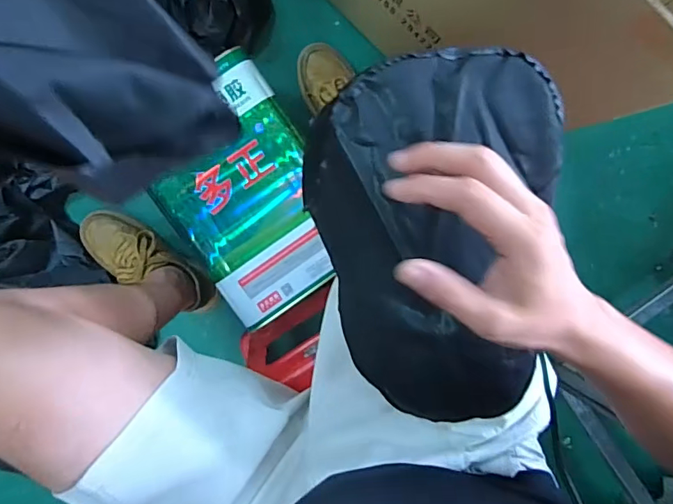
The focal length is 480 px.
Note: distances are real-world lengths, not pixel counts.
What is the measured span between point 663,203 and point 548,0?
2.173 feet

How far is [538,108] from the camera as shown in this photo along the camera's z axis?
39.1 centimetres

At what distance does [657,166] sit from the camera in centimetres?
95.2

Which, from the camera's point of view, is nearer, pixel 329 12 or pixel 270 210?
pixel 270 210

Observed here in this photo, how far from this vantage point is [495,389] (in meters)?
0.446

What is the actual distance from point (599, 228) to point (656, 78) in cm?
57.2

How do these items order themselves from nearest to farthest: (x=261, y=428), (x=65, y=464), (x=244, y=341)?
(x=65, y=464), (x=261, y=428), (x=244, y=341)

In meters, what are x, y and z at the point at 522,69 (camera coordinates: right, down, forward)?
(0.145, -0.143, 0.378)

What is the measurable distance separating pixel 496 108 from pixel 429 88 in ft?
0.190

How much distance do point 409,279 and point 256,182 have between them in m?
0.460

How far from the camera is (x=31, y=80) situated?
221 mm

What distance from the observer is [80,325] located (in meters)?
0.457

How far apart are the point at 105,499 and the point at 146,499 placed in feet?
0.119

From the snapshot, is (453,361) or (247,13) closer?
(453,361)

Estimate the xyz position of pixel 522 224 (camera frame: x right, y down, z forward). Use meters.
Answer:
(0.104, -0.015, 0.270)

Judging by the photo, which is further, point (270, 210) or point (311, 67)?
point (311, 67)

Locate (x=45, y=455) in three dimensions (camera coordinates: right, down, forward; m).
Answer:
(-0.247, 0.173, 0.411)

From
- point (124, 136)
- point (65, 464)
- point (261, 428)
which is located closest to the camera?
point (124, 136)

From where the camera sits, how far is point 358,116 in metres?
0.376

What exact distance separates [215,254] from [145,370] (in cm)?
25.6

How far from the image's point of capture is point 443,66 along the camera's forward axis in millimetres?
370

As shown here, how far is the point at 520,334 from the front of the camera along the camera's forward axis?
11.21 inches

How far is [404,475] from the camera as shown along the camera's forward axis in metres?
0.414
